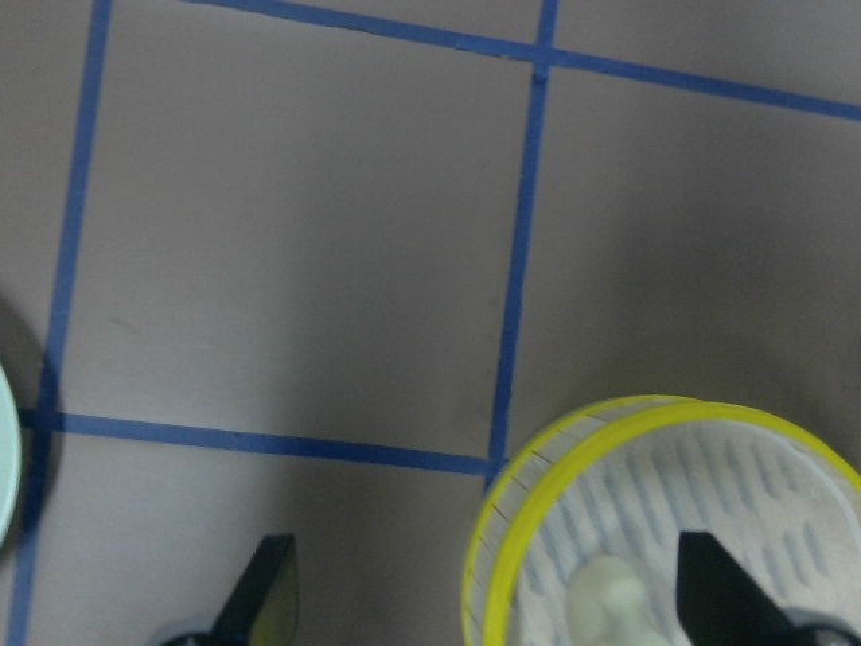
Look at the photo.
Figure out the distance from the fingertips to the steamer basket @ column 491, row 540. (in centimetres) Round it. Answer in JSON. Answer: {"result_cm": 16}
